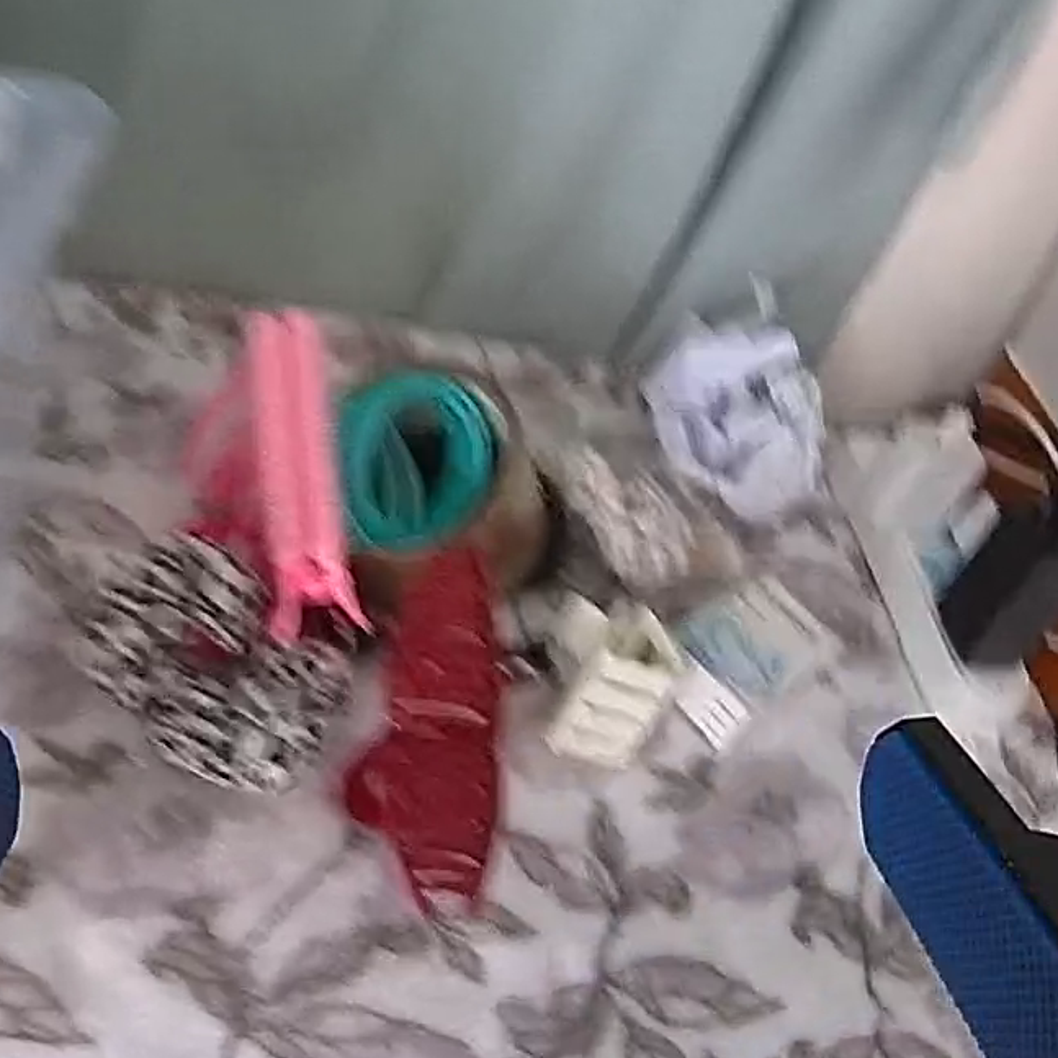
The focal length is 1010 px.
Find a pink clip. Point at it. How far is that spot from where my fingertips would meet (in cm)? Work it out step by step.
Where the fingertips would meet: at (424, 683), depth ≈ 13.1 cm
Pink clip: at (260, 460), depth ≈ 32.8 cm
Ahead = object depth - fingertip depth = 32.8 - 13.1 = 19.7 cm
Right of the fingertips ≈ -5.4 cm
Down from the fingertips ≈ -2.2 cm
Distance = √(ahead² + right² + down²) = √(19.7² + (-5.4)² + (-2.2)²) = 20.5 cm
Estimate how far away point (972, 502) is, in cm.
43.2
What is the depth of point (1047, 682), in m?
0.401
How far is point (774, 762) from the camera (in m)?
0.348
